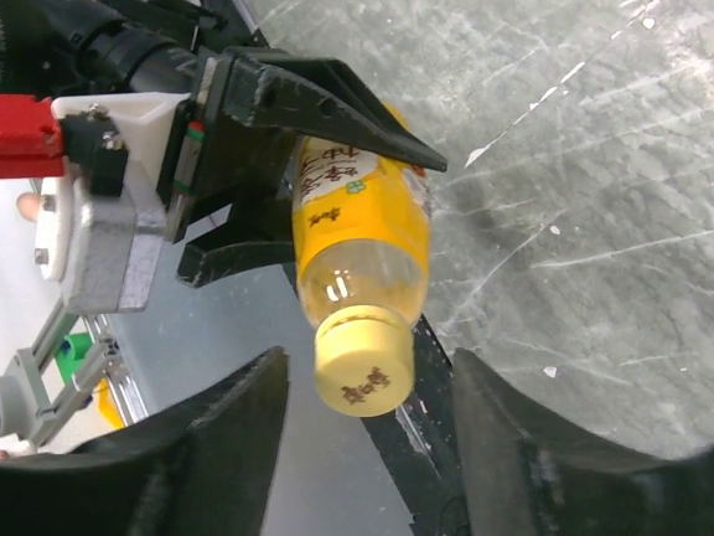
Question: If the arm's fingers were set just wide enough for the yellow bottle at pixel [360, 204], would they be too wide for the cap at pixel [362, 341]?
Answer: Yes

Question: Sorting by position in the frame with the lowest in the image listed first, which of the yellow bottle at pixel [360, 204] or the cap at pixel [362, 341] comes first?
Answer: The cap

